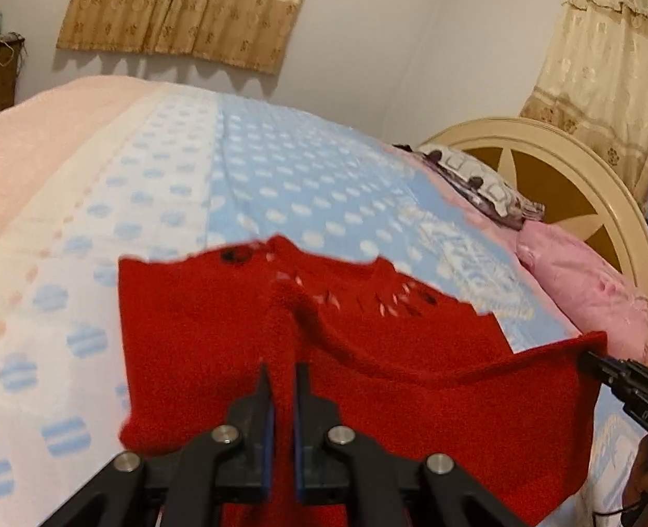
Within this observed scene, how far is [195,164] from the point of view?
17.78 inches

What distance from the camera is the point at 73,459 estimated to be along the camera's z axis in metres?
0.11

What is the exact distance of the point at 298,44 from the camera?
179.6 centimetres

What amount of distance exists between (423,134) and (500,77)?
28.54 inches

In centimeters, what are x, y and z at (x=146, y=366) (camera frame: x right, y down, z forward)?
(-10.5, 6.0, 16.0)

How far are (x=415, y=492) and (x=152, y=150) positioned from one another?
543mm

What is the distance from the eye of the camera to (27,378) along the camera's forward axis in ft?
0.40

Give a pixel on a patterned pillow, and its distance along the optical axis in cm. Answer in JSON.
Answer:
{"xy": [474, 182], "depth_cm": 120.6}

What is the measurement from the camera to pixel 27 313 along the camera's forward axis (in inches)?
6.08

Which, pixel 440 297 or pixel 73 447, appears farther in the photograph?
pixel 440 297

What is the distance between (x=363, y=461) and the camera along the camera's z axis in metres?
0.07

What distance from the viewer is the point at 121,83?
80.7 cm

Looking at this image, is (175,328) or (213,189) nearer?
(175,328)

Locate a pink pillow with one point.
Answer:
(590,280)

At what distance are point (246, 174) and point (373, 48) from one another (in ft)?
6.87

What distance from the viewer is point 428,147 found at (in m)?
1.45

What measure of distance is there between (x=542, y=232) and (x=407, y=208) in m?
0.49

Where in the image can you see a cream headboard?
(568, 161)

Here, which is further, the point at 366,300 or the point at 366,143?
the point at 366,143

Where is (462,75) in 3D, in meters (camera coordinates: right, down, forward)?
(0.943, -1.239, 1.690)
